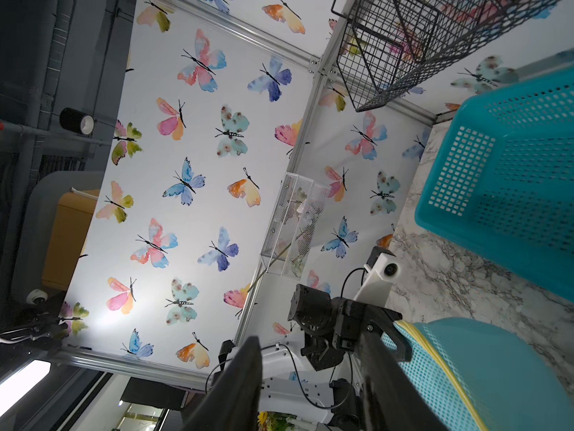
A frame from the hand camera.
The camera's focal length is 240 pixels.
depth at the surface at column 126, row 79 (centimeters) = 74
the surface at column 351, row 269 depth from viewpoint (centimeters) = 87
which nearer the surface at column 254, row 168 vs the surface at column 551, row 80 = surface at column 551, row 80
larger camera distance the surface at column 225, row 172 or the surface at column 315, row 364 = surface at column 225, row 172
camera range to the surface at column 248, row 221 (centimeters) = 83
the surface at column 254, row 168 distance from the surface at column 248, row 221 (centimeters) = 17
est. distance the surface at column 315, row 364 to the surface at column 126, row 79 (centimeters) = 86
